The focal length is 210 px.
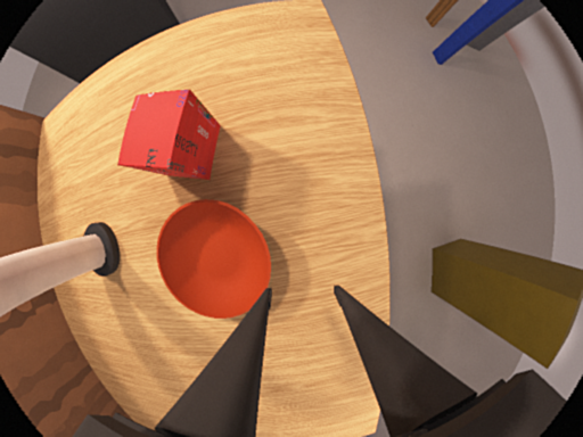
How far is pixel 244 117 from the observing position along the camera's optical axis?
0.235 meters

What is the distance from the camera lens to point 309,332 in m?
0.261

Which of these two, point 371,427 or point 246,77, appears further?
point 371,427

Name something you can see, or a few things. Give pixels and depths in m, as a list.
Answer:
- box (170,135): 0.141 m
- bowl (213,258): 0.244 m

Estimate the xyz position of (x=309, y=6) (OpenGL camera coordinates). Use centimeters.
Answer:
(3.1, 37.0, -21.9)

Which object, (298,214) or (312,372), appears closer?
(298,214)

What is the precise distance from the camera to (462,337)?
133.7 cm

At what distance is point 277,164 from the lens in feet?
0.793

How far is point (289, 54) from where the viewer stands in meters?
0.229

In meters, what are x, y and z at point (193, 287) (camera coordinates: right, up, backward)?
(-0.127, -0.089, -0.234)

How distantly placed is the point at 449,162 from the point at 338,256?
5.062 ft

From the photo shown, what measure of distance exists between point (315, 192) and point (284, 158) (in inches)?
2.23

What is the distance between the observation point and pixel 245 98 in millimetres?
233

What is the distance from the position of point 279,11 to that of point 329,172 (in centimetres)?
29.9

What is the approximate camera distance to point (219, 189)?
24.2 cm

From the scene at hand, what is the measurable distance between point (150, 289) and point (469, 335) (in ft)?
8.642

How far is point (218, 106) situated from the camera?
23.3 cm
